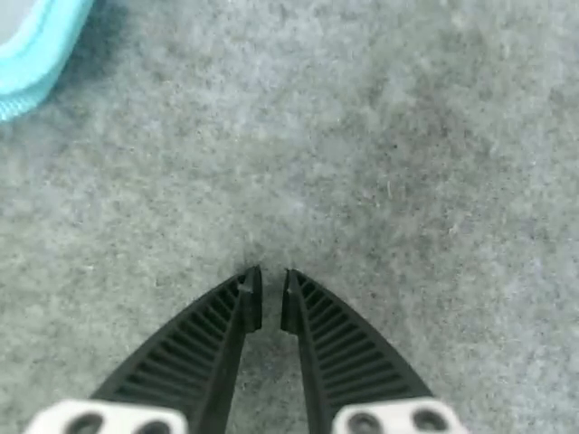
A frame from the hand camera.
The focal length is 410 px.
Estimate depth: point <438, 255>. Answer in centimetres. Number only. 14
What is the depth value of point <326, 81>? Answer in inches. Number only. 6
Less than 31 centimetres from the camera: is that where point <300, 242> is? Yep.
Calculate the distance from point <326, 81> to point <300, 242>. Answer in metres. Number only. 0.06
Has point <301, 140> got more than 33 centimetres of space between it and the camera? Nope.
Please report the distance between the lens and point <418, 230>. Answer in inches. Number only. 6
